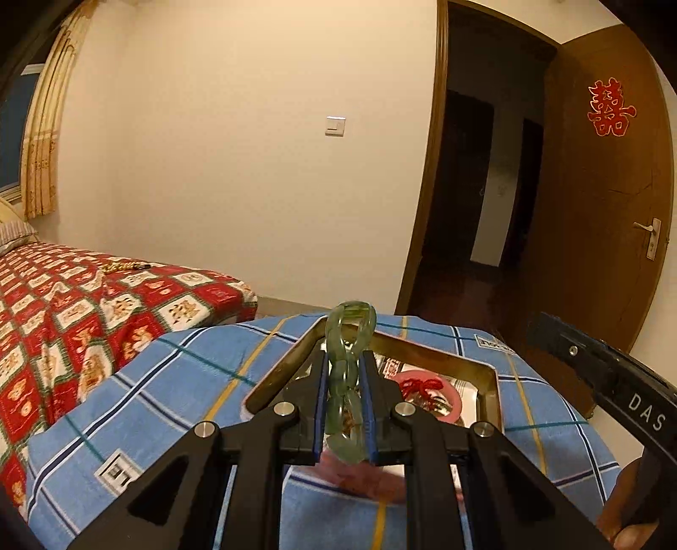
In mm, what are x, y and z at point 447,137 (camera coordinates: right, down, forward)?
(1118, -1627, 2224)

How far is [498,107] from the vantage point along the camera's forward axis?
1956mm

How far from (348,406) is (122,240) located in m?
2.084

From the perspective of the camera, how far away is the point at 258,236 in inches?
51.16

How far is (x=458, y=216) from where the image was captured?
2575 millimetres

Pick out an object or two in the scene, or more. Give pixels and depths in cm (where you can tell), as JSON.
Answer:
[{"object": "open tin", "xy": [488, 380], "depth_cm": 23.2}, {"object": "green chain-link bracelet", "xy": [347, 376]}, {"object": "blue plaid cloth", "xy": [177, 380], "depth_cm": 20.7}]

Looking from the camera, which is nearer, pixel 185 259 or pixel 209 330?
pixel 209 330

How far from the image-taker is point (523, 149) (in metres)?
2.103

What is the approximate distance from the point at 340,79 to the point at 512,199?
2452 millimetres

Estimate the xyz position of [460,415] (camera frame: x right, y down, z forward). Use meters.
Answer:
(0.111, 0.115, 0.205)

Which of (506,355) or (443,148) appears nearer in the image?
(506,355)

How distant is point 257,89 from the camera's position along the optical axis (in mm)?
967

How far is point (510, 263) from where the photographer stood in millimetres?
2676

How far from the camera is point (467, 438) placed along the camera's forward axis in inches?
2.58

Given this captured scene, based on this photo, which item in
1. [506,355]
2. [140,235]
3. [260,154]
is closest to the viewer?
[506,355]

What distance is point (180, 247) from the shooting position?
53.57 inches

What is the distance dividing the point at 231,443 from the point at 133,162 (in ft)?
6.302

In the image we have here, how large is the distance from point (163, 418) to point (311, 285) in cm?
123.2
